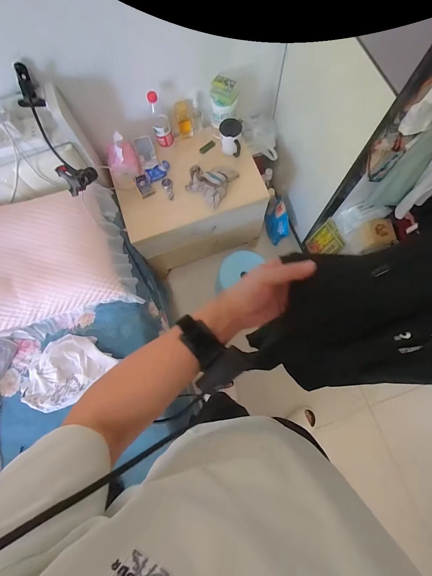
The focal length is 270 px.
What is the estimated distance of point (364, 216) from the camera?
3.573ft

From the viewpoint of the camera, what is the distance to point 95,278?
2.967ft

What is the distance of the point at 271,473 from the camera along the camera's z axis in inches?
11.08

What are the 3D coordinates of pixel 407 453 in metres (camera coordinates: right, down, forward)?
(1.043, 0.903, 1.481)

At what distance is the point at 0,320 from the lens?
3.061 feet

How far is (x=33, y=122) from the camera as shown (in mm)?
811

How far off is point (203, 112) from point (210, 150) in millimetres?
139

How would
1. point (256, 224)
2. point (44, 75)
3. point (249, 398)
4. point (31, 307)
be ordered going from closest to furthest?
point (44, 75)
point (31, 307)
point (256, 224)
point (249, 398)

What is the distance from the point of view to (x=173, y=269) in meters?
1.423

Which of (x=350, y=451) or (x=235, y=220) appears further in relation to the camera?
(x=350, y=451)

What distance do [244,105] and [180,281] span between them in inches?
33.98

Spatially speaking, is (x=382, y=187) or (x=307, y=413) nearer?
(x=382, y=187)

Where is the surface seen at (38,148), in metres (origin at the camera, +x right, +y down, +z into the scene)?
(-0.562, -0.442, 0.860)

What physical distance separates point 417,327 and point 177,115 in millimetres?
1094

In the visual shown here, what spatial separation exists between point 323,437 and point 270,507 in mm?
1285

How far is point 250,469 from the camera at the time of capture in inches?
11.21

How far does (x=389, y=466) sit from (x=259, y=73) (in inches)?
73.86

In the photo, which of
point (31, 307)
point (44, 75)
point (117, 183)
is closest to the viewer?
point (44, 75)

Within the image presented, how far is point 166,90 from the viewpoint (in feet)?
3.165

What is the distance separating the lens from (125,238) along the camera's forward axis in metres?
1.047

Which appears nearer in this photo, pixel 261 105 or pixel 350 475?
pixel 261 105

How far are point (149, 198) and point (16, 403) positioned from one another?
857 millimetres

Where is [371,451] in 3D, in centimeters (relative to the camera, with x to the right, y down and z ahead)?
(74.9, 78.9, 131.1)
